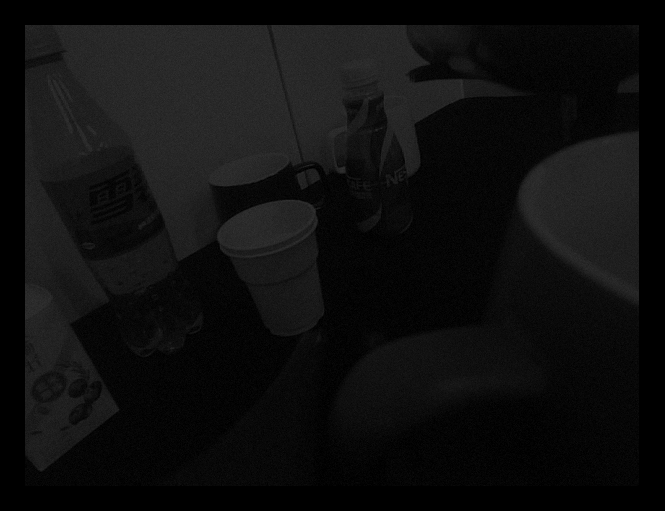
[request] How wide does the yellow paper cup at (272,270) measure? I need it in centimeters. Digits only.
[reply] 5.7
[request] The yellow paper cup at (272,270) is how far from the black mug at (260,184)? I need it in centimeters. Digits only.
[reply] 13.3
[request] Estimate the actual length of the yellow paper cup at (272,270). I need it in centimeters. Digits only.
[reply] 9.9
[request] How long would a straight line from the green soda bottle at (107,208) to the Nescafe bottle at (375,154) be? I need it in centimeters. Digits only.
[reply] 22.1
